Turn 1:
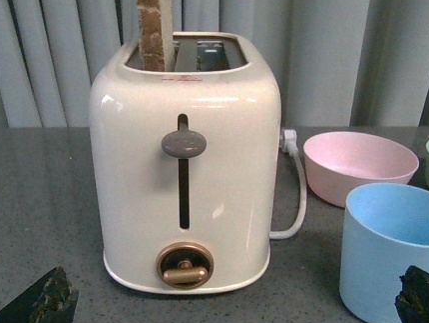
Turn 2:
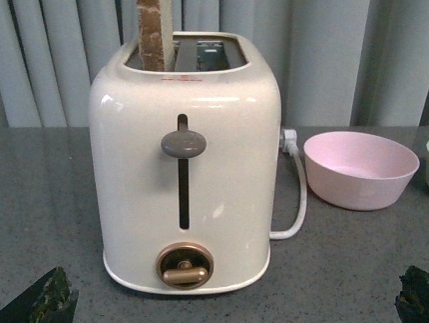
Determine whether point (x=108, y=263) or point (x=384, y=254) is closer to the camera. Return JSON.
{"value": "point (x=108, y=263)"}

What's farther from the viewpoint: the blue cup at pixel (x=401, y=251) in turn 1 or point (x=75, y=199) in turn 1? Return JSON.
{"value": "point (x=75, y=199) in turn 1"}

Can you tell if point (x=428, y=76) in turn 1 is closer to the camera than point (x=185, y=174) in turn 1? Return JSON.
{"value": false}

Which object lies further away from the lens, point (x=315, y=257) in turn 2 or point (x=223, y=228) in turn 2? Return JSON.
{"value": "point (x=315, y=257) in turn 2"}

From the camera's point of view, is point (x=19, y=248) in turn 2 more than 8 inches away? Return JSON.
{"value": true}

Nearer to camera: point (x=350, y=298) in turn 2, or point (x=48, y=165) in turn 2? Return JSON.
{"value": "point (x=350, y=298) in turn 2"}

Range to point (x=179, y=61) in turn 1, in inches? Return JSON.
{"value_in": 13.3}

